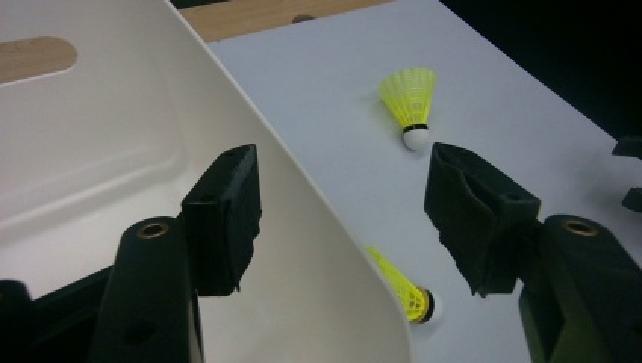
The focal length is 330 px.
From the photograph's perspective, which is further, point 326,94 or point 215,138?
point 326,94

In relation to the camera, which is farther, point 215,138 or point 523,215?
point 215,138

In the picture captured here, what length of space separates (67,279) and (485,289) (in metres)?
0.258

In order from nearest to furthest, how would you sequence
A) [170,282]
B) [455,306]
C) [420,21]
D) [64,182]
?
1. [170,282]
2. [64,182]
3. [455,306]
4. [420,21]

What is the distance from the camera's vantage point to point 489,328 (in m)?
0.273

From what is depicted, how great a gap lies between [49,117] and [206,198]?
0.218 meters

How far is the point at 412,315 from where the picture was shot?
240 mm

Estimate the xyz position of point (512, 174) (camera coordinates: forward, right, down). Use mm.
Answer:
(381, 226, -7)

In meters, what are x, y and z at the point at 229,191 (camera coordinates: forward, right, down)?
(0.079, -0.022, 0.003)

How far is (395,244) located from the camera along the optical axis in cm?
29.8

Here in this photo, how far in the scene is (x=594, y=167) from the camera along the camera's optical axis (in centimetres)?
42.6

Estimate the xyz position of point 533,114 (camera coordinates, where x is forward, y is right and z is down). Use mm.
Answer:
(463, 305, -95)

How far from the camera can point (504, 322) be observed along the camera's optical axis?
0.278m

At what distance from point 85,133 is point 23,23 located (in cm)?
8.2

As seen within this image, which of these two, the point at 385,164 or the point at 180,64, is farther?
the point at 385,164

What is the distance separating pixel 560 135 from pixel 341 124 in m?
0.320

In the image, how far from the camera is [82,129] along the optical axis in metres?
0.239

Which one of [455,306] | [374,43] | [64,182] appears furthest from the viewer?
[374,43]

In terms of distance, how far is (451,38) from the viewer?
531mm

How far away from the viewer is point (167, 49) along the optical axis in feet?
0.664

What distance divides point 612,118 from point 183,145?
614 mm

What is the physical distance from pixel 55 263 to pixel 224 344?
130 mm

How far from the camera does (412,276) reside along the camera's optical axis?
11.18 inches
